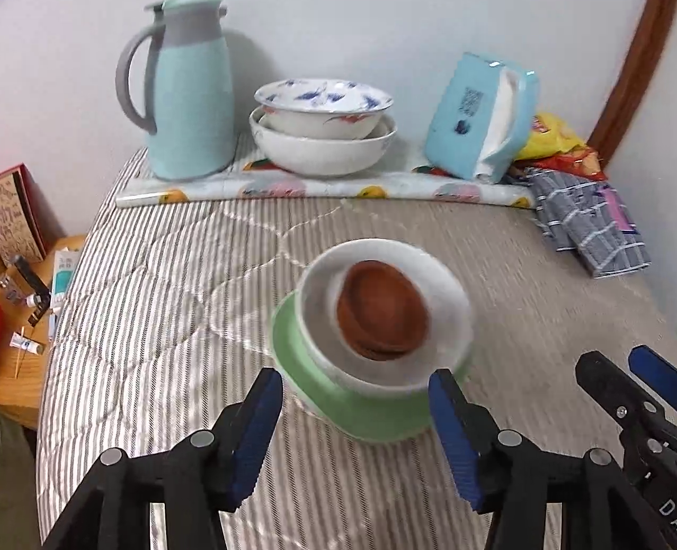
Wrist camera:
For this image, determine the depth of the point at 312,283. 22.1 cm
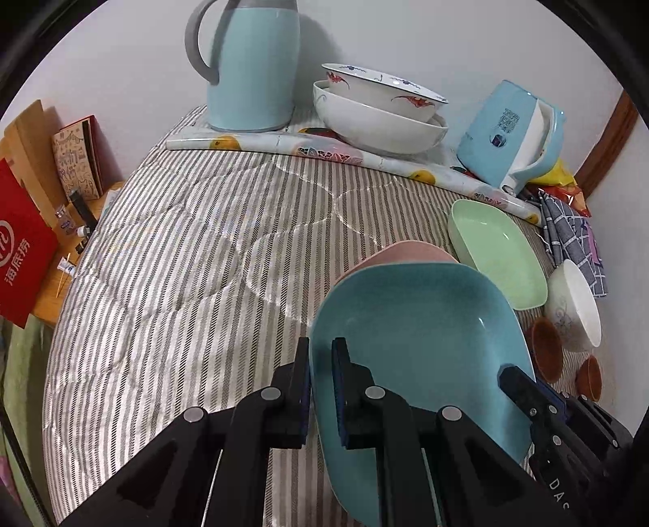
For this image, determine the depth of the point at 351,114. 23.0 cm
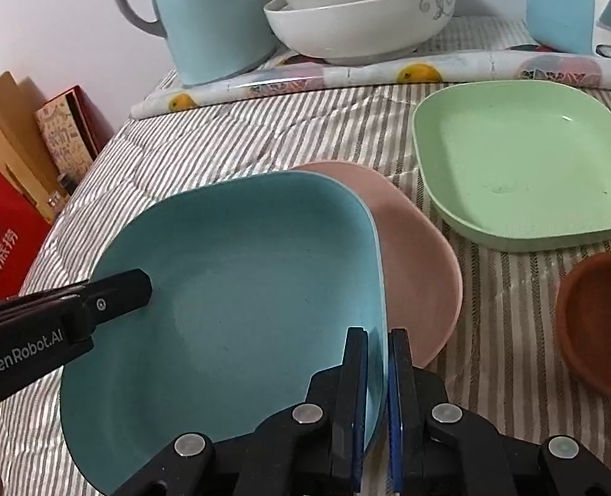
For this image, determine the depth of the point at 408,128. 26.0 cm
